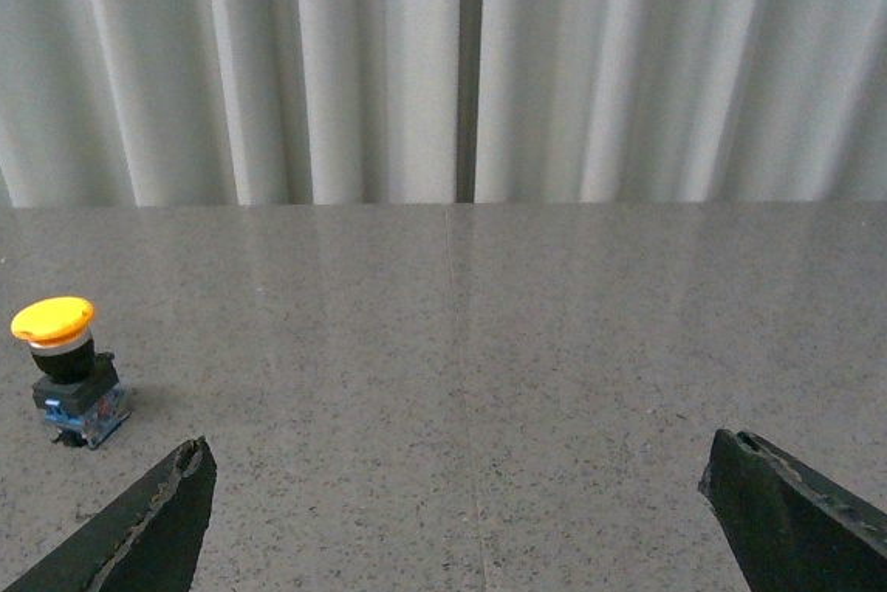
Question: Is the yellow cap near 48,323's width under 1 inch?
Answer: nope

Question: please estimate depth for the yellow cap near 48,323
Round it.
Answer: Maybe 12 inches.

